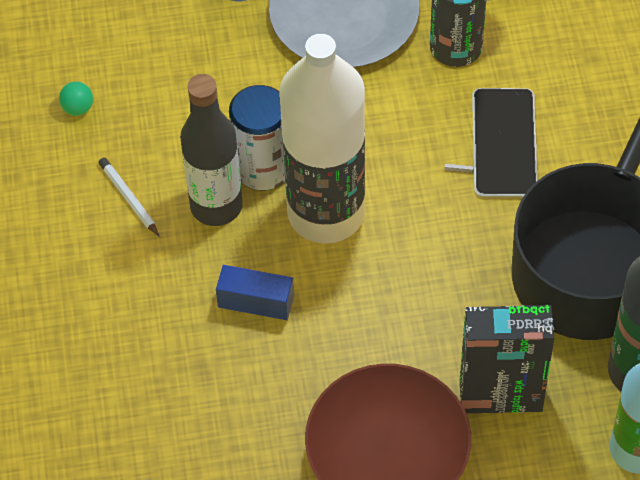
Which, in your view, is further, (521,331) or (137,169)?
(137,169)

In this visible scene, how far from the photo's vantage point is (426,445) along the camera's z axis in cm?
216.3

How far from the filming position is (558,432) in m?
2.172

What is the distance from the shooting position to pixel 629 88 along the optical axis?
239.8 centimetres

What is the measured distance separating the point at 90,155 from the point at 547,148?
1.723ft

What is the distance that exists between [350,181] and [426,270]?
0.482ft

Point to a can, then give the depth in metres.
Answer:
[258, 136], 2.237 metres

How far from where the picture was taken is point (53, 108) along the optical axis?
2401mm

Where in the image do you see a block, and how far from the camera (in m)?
(255, 292), 2.220 m

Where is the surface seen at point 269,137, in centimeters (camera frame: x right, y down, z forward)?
(-5.5, -11.2, 224.2)

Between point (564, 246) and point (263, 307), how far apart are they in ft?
1.127

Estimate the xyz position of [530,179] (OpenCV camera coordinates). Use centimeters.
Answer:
(23.8, -6.8, 232.6)

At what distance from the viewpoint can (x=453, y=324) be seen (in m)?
2.242

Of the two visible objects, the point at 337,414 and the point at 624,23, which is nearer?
the point at 337,414

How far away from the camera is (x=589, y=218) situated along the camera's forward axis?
90.67 inches

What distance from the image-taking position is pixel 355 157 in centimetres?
217.7

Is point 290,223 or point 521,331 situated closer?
point 521,331

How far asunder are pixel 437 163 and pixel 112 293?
15.75 inches

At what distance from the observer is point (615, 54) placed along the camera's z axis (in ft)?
7.951
